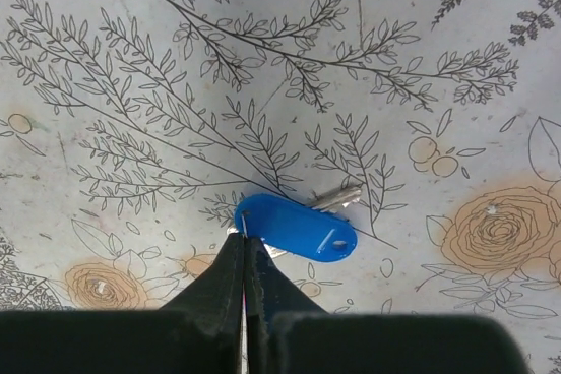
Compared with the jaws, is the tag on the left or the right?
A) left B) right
B) right
